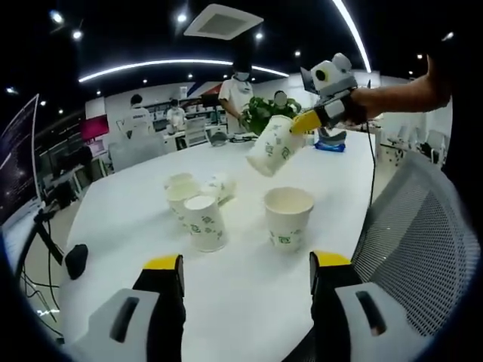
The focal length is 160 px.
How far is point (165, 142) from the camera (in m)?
2.599
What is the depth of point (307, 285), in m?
0.172
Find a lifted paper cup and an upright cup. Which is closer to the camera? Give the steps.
Lifted paper cup: pixel (272, 146), depth ≈ 22.4 cm
Upright cup: pixel (287, 217), depth ≈ 19.3 cm
Comparison: 19.3 < 22.4
Closer: upright cup
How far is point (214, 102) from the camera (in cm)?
391.3
